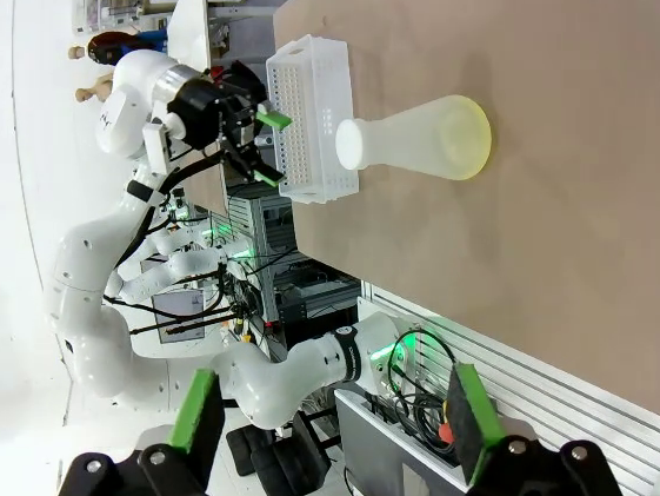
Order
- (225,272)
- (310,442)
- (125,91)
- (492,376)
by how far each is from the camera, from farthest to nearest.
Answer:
1. (310,442)
2. (225,272)
3. (492,376)
4. (125,91)

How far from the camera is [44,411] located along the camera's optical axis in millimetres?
3433

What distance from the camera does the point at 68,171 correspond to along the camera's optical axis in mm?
3674

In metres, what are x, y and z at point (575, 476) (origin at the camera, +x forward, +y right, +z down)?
(0.089, 0.066, 0.060)

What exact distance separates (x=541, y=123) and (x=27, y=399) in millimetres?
4956

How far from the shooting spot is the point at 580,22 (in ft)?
1.062

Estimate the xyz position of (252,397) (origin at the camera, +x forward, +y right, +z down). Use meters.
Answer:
(0.797, -0.152, 0.293)

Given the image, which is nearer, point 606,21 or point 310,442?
point 606,21

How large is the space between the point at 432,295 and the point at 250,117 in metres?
0.359

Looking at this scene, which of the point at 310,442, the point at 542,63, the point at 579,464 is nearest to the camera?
the point at 579,464

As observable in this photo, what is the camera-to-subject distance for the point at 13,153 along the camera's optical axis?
11.027 feet

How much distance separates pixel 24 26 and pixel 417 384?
479.2cm

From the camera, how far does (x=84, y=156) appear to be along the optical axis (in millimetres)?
3733

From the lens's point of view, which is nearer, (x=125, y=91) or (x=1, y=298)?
(x=125, y=91)

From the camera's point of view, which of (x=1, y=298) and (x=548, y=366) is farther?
(x=1, y=298)

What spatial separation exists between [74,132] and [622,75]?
4.482 metres

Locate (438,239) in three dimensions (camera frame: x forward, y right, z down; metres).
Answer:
(0.587, 0.151, -0.012)

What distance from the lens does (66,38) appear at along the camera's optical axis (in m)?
3.438

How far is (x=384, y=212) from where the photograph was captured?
0.693m

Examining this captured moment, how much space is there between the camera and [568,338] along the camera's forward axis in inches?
16.29

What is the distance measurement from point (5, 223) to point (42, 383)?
173.2 centimetres

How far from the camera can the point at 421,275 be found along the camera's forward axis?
0.636m

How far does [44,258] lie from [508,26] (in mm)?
4467
